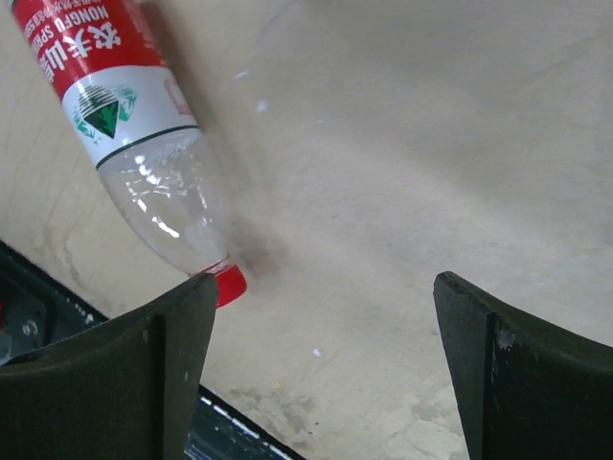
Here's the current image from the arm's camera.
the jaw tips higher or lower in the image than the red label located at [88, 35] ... lower
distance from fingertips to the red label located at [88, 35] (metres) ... 0.180
